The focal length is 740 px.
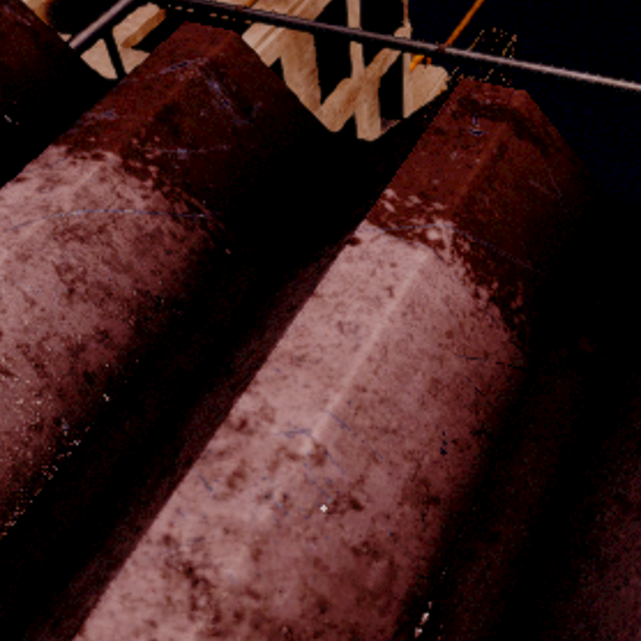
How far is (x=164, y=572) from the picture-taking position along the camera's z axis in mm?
675

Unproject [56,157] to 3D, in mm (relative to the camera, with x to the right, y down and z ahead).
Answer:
(-375, -221, 1146)

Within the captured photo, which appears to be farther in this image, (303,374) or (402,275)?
(402,275)

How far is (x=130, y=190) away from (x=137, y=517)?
1.78 feet

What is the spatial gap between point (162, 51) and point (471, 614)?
3.35 feet

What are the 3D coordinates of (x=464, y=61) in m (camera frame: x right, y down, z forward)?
(0.38, -0.65, 2.04)

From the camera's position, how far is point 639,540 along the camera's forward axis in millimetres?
699

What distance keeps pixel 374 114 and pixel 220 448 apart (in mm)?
28793

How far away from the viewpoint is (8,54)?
4.88 feet

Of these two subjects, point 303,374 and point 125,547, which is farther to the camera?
point 303,374

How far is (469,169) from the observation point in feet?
3.40

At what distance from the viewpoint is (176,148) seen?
1.20m

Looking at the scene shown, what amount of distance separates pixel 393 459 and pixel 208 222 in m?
0.55

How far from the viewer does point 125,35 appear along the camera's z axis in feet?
71.4

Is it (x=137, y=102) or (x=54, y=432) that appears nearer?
(x=54, y=432)

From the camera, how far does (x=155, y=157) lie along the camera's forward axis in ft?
3.86

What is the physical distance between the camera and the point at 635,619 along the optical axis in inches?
24.9

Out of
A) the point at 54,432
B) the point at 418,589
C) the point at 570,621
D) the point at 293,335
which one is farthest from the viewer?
the point at 54,432

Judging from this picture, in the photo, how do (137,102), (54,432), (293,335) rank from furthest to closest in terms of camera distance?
(137,102)
(54,432)
(293,335)

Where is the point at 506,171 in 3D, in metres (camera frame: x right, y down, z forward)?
(0.26, -0.20, 1.06)

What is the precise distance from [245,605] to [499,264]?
1.87 feet

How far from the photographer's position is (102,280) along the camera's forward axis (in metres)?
1.07

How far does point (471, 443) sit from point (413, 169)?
39cm
